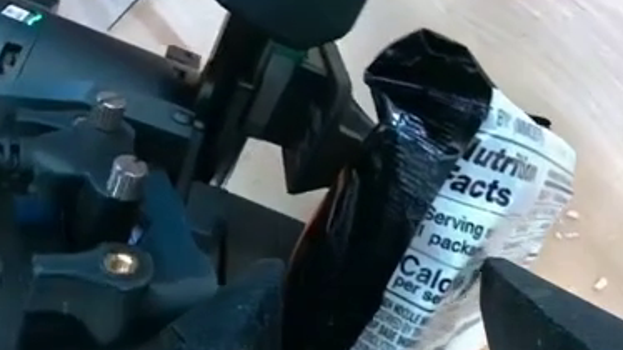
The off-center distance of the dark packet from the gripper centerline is 6 millimetres to the right.
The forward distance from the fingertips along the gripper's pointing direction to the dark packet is 17 millimetres.
